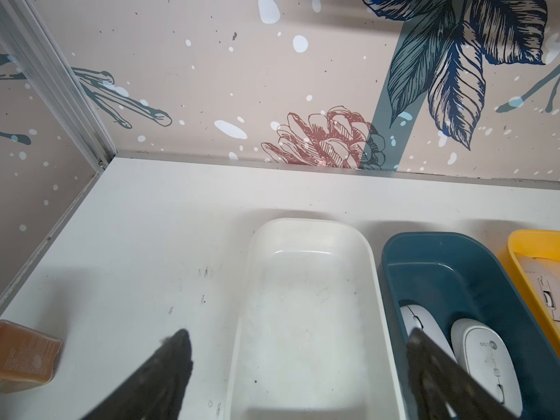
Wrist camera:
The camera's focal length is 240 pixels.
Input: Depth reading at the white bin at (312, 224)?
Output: 0.337 m
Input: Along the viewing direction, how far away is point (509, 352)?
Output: 0.274 m
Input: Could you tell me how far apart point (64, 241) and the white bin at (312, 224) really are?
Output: 0.375 m
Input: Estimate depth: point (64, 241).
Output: 0.383 m
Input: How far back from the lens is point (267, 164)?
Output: 0.522 m
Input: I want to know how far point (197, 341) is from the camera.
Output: 0.303 m
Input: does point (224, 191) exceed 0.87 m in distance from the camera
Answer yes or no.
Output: no
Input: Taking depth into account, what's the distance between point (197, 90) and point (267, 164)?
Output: 0.185 m
